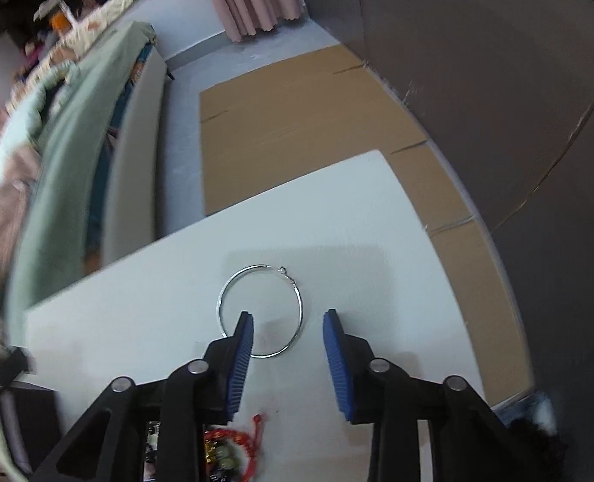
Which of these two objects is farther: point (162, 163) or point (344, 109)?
point (162, 163)

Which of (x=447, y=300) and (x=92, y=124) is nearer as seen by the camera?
(x=447, y=300)

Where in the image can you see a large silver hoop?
(260, 311)

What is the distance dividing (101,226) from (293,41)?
1196 millimetres

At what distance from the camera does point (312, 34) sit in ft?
3.395

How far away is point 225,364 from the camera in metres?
0.080

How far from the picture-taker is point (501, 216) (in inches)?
18.15

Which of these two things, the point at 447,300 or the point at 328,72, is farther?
the point at 328,72

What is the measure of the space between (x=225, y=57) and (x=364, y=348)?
4.909ft

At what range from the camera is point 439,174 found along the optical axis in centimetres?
62.2

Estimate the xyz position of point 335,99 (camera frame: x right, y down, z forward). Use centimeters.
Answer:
(13.5, -48.0, 80.0)

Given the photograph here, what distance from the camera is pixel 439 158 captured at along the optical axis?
0.639m

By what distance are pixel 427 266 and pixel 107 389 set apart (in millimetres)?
150

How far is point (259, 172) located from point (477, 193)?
60.4 cm

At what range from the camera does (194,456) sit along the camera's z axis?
4.2 cm

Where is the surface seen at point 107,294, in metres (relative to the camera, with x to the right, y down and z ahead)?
(-0.154, 0.043, 0.172)

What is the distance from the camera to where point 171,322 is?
0.495ft

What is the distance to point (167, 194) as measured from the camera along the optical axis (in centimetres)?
81.8
